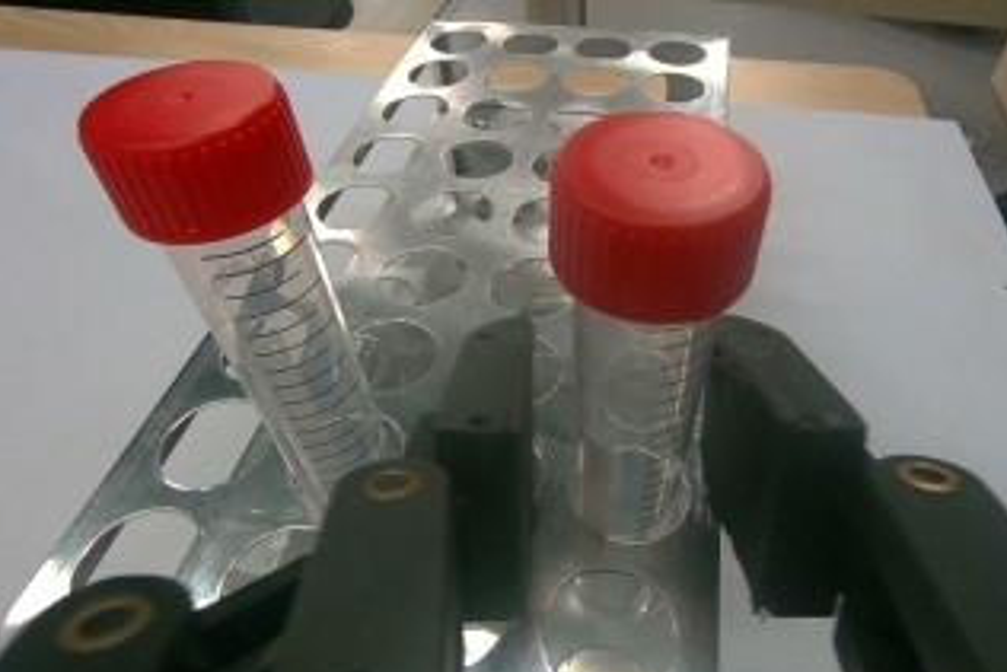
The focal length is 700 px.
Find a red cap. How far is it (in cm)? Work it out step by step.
Position in the image: (189, 135)
Opposite edges: (104, 182), (295, 119)
Size in the image = √((295 − 104)² + (182 − 119)²) = 201 px
Real size ≈ 2.0 cm
Depth = focal length × real size ÷ size in the image = 700 × 2.0 ÷ 201 = 7.0 cm
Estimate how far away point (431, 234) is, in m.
0.159
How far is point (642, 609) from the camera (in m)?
0.100
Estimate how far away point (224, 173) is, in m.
0.069
